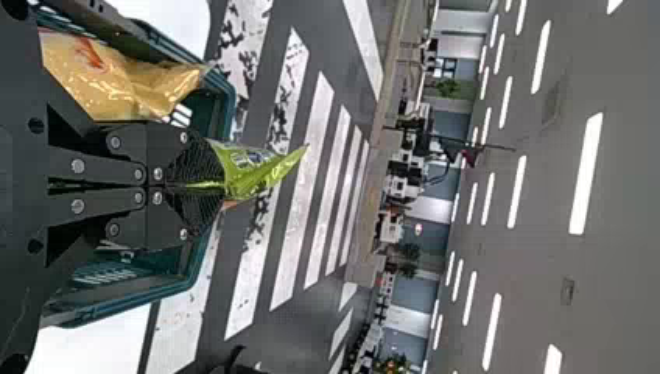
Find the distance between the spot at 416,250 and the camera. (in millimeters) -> The depth is 14116 millimeters.
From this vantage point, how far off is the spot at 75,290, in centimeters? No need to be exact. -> Maybe 24 centimeters.
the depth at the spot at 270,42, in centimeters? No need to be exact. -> Its depth is about 217 centimeters.
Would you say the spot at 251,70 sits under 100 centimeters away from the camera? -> No.
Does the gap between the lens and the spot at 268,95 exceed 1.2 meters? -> Yes.
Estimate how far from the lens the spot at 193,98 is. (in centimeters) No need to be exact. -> Roughly 33 centimeters.
